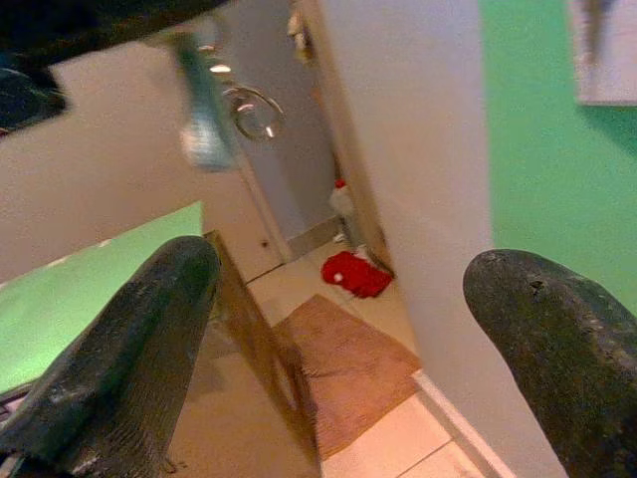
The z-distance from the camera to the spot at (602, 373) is 0.061 m.
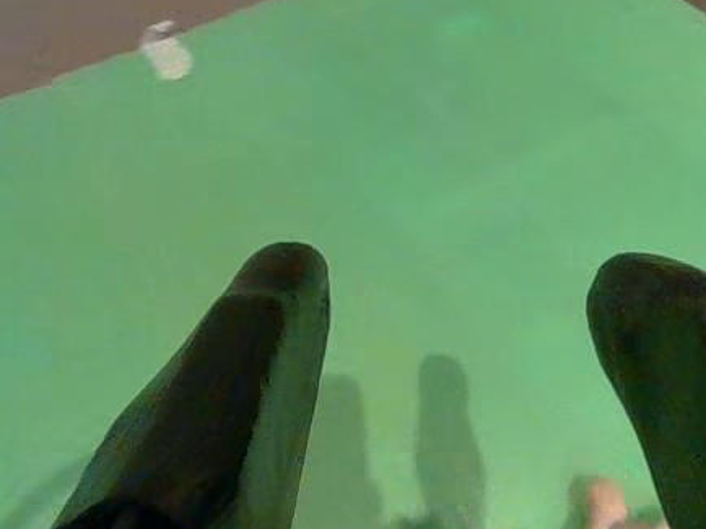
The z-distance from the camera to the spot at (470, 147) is 0.260 m.
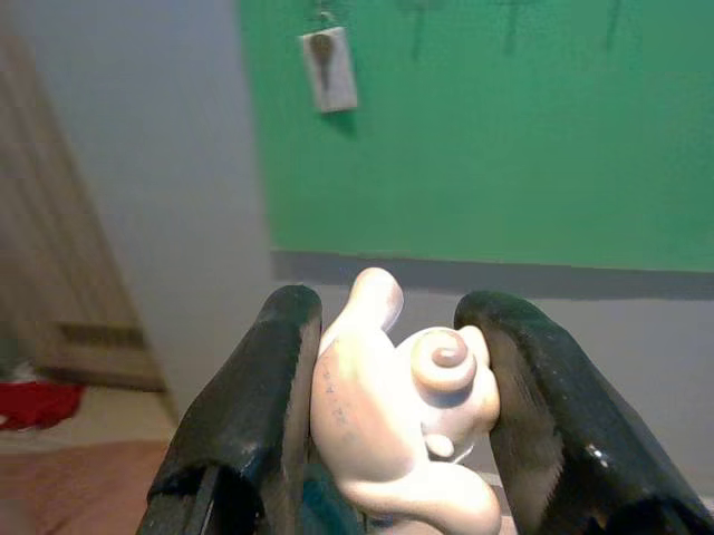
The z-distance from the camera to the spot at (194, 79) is 0.515 m.
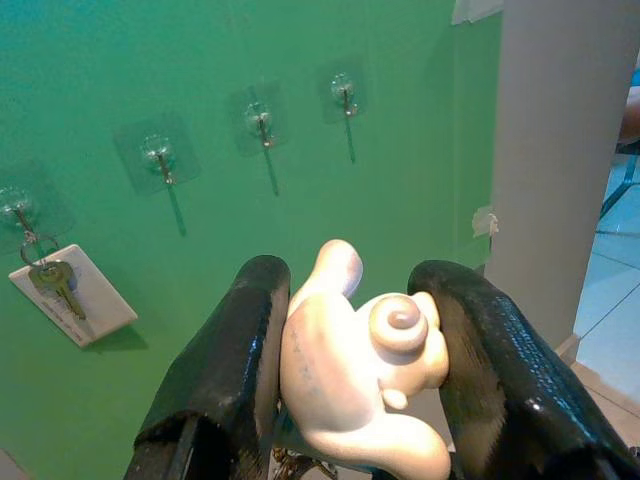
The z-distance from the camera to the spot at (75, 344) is 0.317 m.
